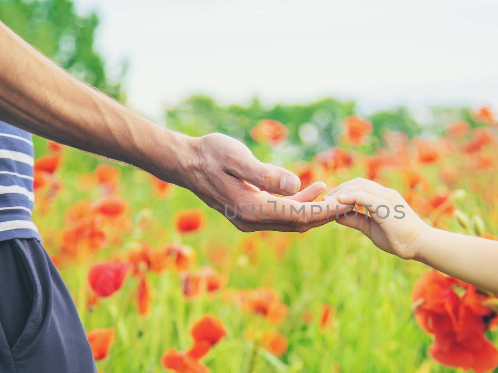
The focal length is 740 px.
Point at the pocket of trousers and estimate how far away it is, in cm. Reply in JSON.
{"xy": [37, 300], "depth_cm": 85.5}
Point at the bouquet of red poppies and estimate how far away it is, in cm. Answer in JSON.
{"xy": [483, 315], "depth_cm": 103.1}
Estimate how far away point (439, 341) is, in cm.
105.8
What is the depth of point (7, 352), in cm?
83.8
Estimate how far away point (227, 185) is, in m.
0.956
